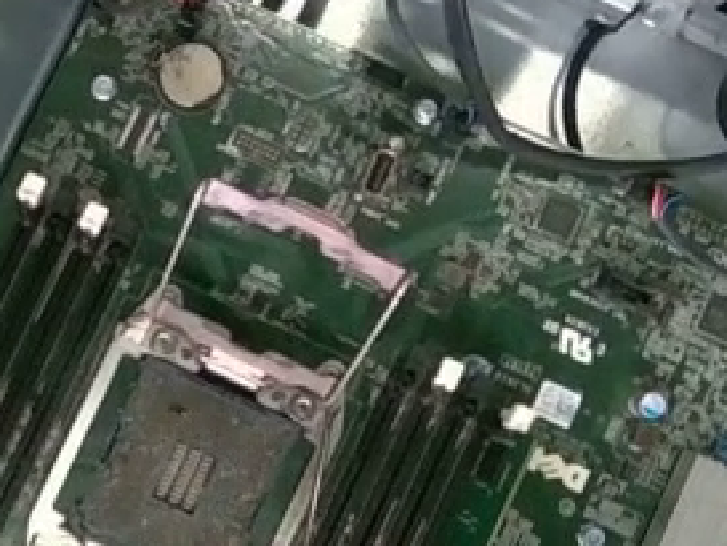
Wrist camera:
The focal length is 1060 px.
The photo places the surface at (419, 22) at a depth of 35.5 cm.
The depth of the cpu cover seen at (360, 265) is 32.9 cm.
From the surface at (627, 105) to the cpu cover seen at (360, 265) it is 10.6 cm.
